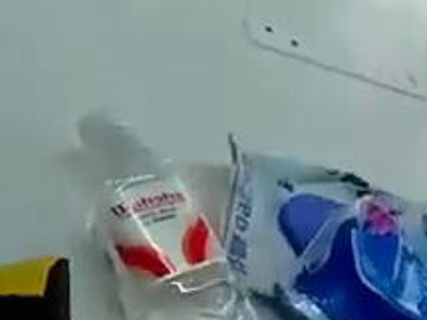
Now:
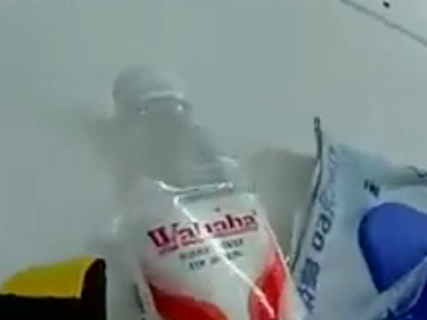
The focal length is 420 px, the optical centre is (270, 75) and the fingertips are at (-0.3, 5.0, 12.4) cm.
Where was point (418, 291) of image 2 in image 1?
[326, 253]
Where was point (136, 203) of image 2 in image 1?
[101, 193]
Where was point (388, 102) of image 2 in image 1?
[299, 120]
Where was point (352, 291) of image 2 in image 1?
[276, 260]
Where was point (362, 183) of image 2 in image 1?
[276, 182]
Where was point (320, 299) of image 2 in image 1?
[251, 267]
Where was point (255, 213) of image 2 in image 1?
[183, 193]
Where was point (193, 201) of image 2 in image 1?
[136, 185]
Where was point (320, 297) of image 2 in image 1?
[250, 265]
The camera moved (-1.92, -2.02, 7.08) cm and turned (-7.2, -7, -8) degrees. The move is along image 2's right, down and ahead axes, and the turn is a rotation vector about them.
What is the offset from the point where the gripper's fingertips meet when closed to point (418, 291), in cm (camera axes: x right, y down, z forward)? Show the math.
In image 1: (326, 253)
Lens distortion: too large to triangulate
Estimated depth ≈ 17.2 cm
Right of the camera ≈ 7.0 cm
Down from the camera ≈ 10.3 cm
Offset = (right, down, depth) - fingertips = (7.0, 10.3, 17.2) - (-0.3, 5.0, 12.4) = (7.3, 5.3, 4.8) cm
Is that point where the fingertips would close? no
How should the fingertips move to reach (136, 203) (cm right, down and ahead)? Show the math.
In image 1: (101, 193)
Lens distortion: large, but it has little effect on this depth
Without the rotation = (101, 193) rotated by (7.2, 7, 8) degrees = (151, 115)
Shift in y = 115 - 203 = -88 px
Pixels from centre = 115 - 75 = 40 px
Depth = (focal length · move down - pixels from centre · move ahead) / shift = (420 · (-2.02) - 40 · 7.08) / (-88) = (-848.4 - 283.2) / (-88) = -1131.6 / (-88) = 12.9 cm
Right of the camera ≈ -4.4 cm
Down from the camera ≈ 4.2 cm
Offset = (right, down, depth) - fingertips = (-4.4, 4.2, 12.9) - (-0.3, 5.0, 12.4) = (-4.1, -0.8, 0.5) cm
Is that point where the fingertips would close? maybe
